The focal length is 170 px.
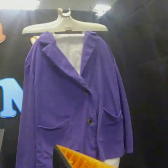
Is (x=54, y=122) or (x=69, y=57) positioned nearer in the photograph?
(x=54, y=122)

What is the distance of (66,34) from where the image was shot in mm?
686

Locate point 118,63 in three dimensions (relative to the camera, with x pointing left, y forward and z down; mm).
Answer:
(-284, 1340, -176)

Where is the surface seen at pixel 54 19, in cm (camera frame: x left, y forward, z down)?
(21.9, 141.4, -65.1)

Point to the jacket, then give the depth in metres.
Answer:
(73, 106), 0.615 metres

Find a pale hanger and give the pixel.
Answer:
(64, 25)

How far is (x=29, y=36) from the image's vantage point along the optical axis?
0.686 m

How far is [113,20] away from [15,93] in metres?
1.058

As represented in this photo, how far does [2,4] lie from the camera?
2722 millimetres

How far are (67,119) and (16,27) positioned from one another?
1.016 meters

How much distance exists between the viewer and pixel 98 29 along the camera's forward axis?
76.1 centimetres

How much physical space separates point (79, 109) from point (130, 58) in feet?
2.487

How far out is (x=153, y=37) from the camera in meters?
0.990

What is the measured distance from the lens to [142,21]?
107.5 centimetres

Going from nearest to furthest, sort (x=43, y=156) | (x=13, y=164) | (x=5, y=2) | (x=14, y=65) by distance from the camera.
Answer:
(x=43, y=156) < (x=13, y=164) < (x=14, y=65) < (x=5, y=2)

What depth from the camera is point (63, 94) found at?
61.3cm

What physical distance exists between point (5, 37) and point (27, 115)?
87.2cm

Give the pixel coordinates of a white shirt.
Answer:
(72, 50)

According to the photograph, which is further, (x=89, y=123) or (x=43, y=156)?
(x=89, y=123)

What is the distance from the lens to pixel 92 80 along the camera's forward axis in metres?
0.652
